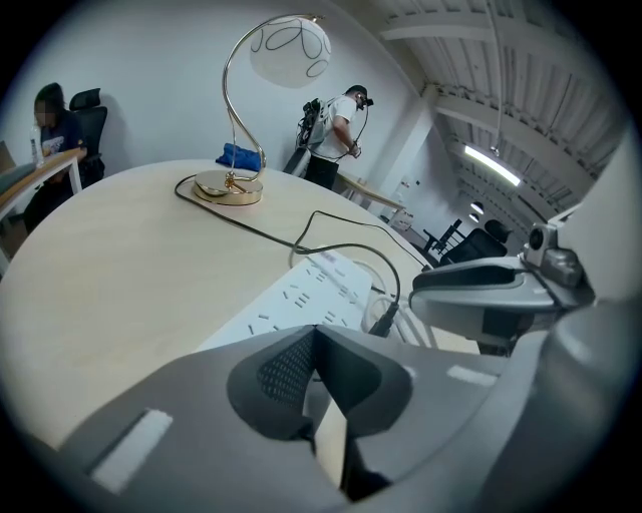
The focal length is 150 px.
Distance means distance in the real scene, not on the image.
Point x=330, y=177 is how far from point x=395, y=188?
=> 1.594 metres
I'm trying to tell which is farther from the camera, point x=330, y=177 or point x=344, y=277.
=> point x=330, y=177
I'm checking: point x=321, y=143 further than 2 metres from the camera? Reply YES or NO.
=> NO
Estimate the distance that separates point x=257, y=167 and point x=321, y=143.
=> 0.866 metres
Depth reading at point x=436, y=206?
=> 3.210 metres
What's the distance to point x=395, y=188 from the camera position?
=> 2.235 metres
